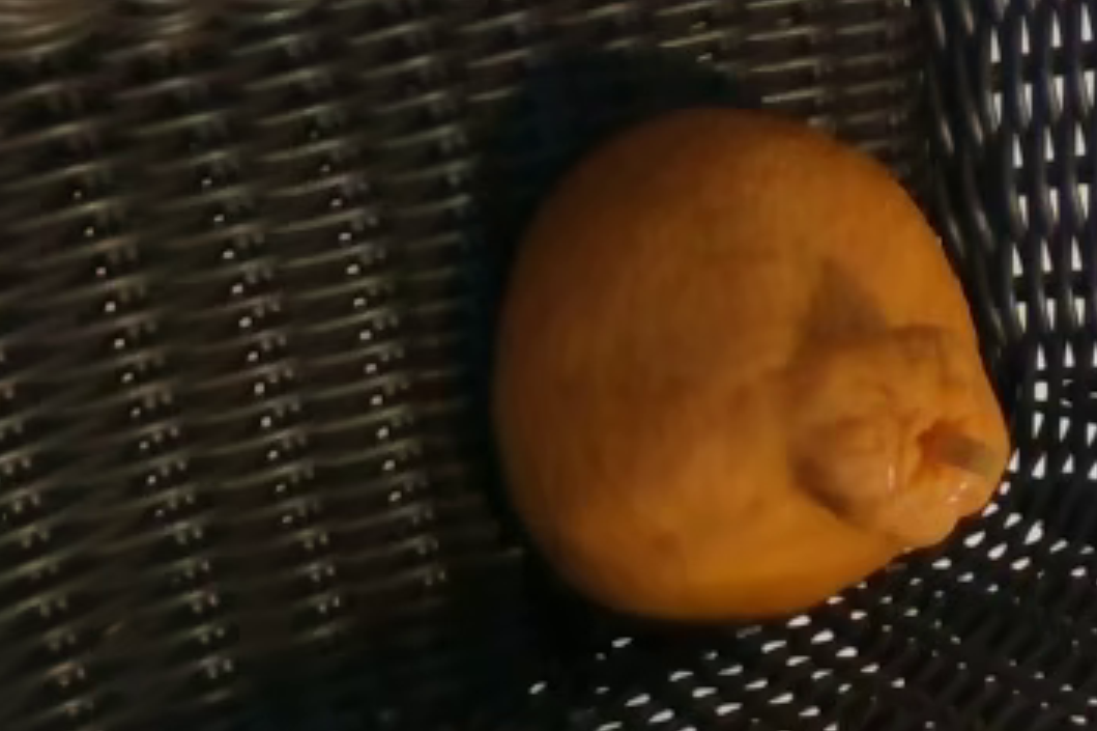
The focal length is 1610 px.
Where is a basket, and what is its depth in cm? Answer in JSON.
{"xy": [26, 129], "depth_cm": 16.3}
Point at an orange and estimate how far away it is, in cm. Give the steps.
Location: (744, 409)
Edge pixels: (610, 141), (835, 592)
Size in the image = sqrt((835 - 610)^2 + (592 - 141)^2) = 504 px
Real size ≈ 5.7 cm
Distance from the camera = focal length * real size / size in the image = 1610 * 5.7 / 504 = 18.2 cm
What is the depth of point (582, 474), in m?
0.17
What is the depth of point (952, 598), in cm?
20.3
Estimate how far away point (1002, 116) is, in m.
0.21
